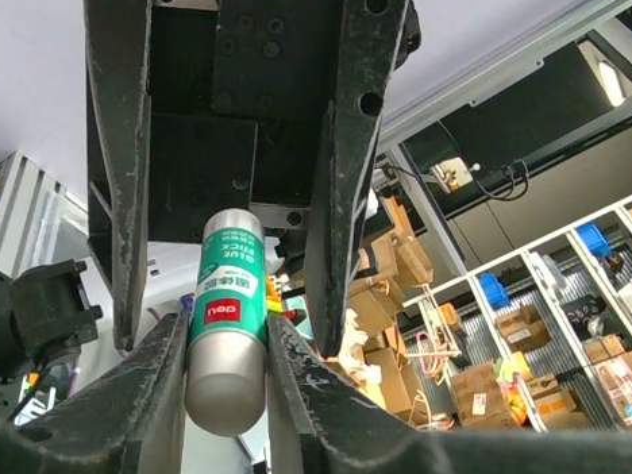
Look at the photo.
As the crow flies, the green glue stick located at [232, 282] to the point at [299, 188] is 3.5 inches.
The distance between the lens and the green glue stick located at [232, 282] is 5.7 inches.
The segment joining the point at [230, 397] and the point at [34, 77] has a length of 27.9 inches.
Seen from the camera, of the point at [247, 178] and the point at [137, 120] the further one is the point at [247, 178].
